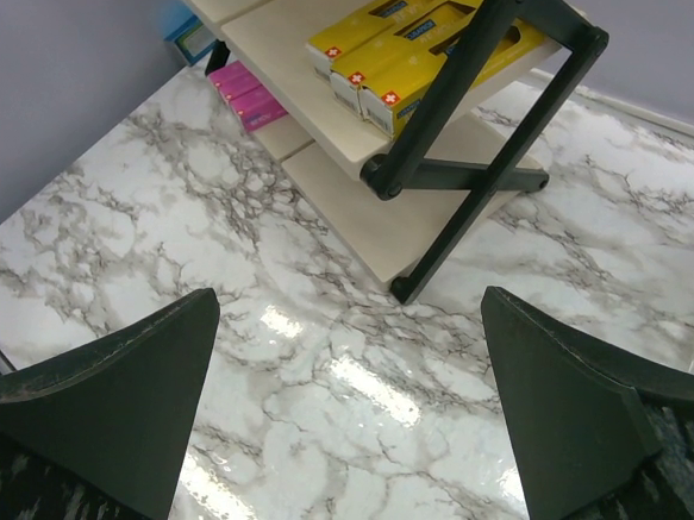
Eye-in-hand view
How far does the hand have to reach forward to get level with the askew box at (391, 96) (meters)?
0.19m.
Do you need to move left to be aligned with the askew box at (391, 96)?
Nope.
